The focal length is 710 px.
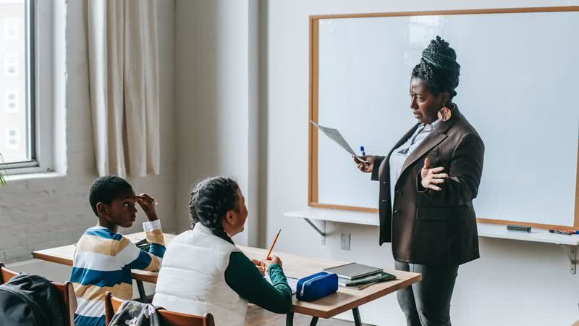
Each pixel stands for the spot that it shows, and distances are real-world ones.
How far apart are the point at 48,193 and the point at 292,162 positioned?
1508 millimetres

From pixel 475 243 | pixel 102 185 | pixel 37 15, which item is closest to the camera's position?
pixel 102 185

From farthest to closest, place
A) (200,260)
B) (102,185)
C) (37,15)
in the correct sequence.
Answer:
(37,15), (102,185), (200,260)

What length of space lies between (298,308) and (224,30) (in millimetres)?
2758

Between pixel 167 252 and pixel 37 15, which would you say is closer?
pixel 167 252

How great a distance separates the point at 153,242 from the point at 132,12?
6.66ft

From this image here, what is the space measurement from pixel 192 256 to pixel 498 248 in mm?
2197

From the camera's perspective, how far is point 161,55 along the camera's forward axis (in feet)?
16.1

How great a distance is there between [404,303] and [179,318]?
1.82 meters

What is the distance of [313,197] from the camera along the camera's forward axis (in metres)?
4.48

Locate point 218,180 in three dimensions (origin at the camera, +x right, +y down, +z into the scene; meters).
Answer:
(-0.23, 0.06, 2.35)

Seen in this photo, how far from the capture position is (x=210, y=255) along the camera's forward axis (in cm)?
223

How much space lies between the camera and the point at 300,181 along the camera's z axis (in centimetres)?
456

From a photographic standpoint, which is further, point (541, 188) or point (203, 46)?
point (203, 46)

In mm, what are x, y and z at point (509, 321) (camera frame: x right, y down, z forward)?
(1210, 868, 3906)

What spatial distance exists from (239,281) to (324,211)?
2.20 m

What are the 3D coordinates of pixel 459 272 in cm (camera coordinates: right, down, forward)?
(97, 62, 405)

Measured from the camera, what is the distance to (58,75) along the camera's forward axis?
14.0 feet

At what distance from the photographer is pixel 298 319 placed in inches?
174

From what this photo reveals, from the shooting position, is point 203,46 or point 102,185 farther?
point 203,46

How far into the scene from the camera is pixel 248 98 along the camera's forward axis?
463cm

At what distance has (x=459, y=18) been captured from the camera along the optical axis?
3889mm

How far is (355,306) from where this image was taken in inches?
98.4
